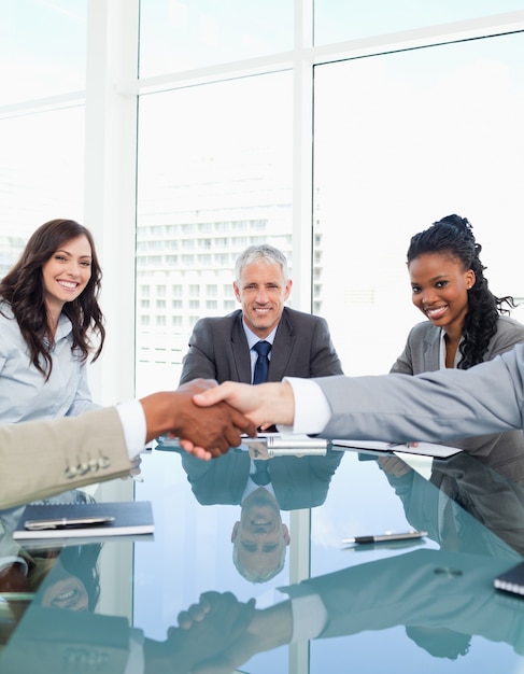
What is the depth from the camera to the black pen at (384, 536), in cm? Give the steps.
Edge pixels: (343, 542), (427, 534)
Actual size across the view ~ 16.0 cm
Apparent size = sqrt((427 - 343)**2 + (542 - 534)**2) = 84 px
Focal length ~ 720 px
Depth = focal length * actual size / apparent size = 720 * 16.0 / 84 = 137.1 cm
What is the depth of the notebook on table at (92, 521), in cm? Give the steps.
Edge pixels: (18, 522), (153, 517)
Actual size across the view ~ 26.6 cm
Apparent size = sqrt((153 - 18)**2 + (522 - 517)**2) = 135 px
Depth = focal length * actual size / apparent size = 720 * 26.6 / 135 = 141.9 cm
